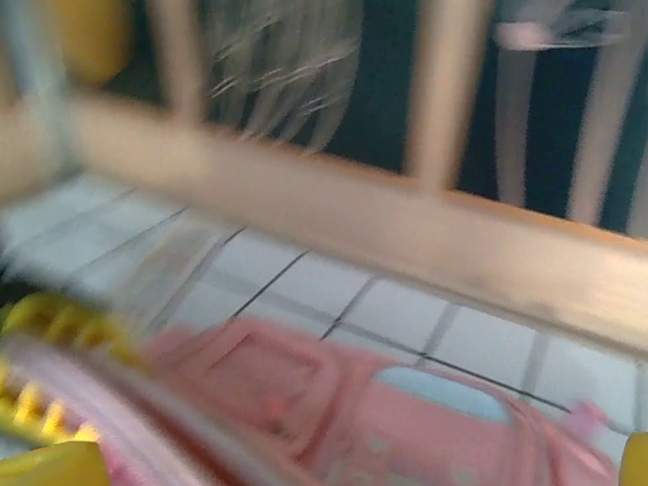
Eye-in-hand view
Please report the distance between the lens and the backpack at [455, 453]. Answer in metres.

0.359 m

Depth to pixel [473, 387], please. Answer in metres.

0.413 m

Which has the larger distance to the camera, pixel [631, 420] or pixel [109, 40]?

Pixel [109, 40]

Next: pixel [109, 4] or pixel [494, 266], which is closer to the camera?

Pixel [494, 266]

